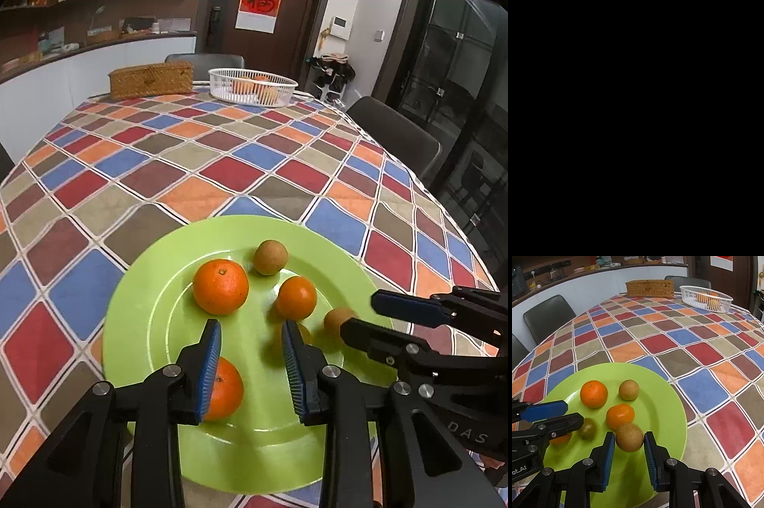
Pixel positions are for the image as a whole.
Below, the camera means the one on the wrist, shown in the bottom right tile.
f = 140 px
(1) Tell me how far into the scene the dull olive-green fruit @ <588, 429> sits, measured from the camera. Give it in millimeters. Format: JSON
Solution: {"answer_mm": 151}
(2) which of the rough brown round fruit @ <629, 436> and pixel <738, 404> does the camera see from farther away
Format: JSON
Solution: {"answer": "pixel <738, 404>"}
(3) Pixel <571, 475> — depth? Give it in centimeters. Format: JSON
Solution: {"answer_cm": 5.6}
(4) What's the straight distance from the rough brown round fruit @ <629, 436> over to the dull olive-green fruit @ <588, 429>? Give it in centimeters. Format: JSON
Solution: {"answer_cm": 6.9}
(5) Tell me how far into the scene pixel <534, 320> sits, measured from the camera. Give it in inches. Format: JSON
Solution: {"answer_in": 26.9}
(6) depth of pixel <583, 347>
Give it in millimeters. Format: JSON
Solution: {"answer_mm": 334}
